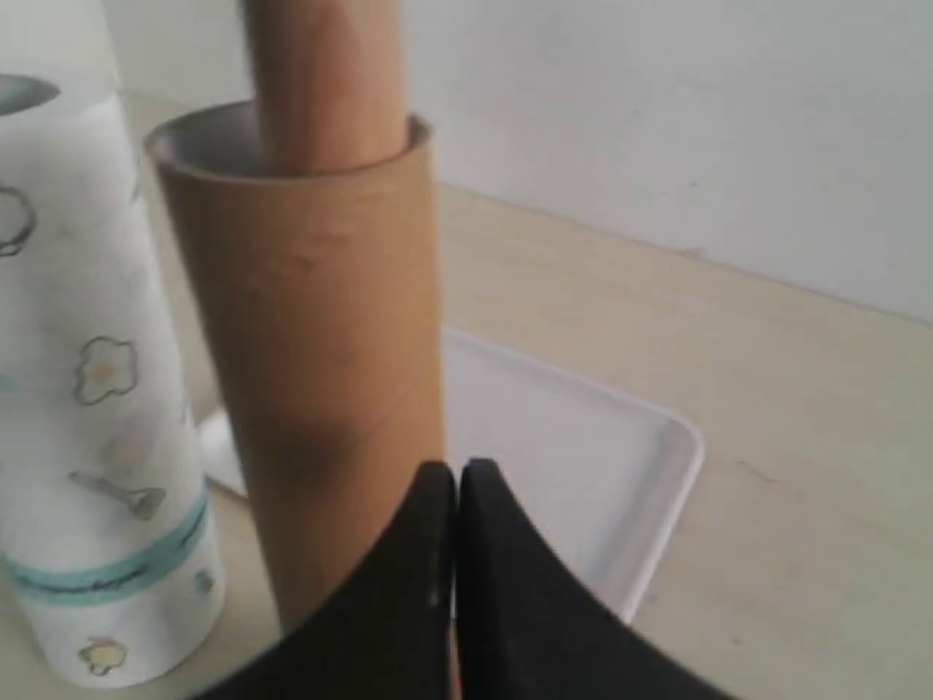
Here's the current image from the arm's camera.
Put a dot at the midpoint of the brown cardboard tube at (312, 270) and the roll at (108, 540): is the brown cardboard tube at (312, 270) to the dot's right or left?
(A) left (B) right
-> B
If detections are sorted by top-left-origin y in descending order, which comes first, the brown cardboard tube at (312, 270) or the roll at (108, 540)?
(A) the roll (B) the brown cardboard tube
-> A
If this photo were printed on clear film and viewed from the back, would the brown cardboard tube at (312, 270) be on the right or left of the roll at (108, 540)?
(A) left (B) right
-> A
